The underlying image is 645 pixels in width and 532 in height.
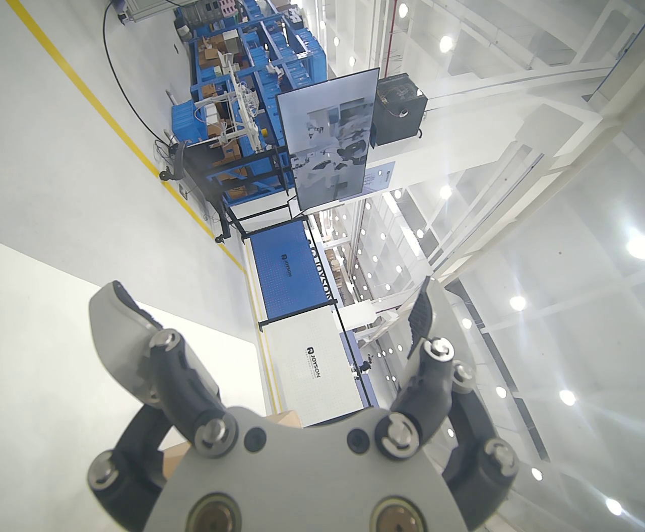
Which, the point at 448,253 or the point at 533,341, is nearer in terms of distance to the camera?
the point at 533,341

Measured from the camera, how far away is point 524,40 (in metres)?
2.795

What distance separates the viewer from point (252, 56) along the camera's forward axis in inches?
154.79

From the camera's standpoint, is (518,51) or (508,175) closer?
(518,51)

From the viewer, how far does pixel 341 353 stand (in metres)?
3.185

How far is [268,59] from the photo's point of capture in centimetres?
395.5

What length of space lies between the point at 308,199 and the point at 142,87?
75.64 inches

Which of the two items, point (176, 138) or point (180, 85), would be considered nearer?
point (176, 138)

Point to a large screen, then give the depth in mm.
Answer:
(327,142), 2343 mm

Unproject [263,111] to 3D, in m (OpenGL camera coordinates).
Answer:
(-0.628, 2.217, -3.301)

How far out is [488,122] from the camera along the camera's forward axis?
3236 mm

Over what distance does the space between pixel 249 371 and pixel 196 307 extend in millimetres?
1282

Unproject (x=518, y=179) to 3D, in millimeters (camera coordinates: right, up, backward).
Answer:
(3265, 1409, -3558)

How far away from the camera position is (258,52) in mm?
3969

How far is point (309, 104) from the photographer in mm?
1957

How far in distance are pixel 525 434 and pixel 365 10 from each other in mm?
8046

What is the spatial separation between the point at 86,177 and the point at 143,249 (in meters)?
0.462

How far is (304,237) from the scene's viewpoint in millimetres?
3967
